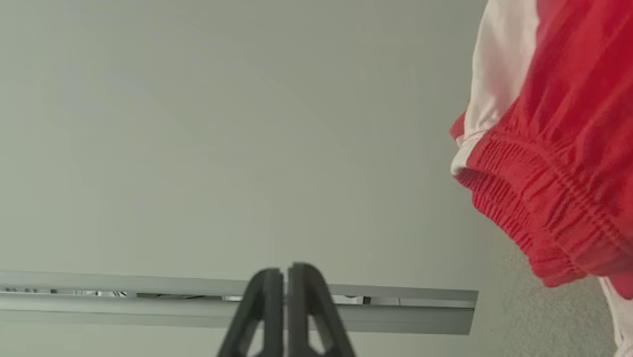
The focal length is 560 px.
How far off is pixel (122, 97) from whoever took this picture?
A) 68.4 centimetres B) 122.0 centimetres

A

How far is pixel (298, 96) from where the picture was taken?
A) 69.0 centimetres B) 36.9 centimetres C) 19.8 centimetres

A

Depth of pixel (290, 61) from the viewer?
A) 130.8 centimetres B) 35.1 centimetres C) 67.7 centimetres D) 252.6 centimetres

C

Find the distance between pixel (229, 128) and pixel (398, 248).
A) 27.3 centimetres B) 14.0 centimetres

A

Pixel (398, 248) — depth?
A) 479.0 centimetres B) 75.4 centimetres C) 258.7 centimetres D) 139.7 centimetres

B

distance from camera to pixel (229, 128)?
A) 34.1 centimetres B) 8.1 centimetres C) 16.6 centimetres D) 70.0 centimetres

D

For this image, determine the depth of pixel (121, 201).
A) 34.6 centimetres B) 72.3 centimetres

B

